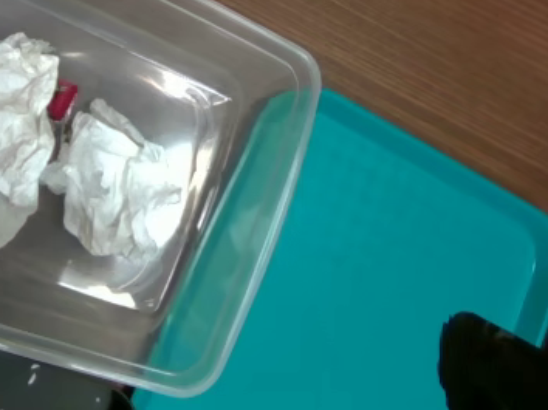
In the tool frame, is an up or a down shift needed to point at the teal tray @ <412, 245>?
down
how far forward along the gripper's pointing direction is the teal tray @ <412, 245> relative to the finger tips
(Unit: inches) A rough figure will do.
10 inches
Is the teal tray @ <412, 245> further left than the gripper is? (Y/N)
N
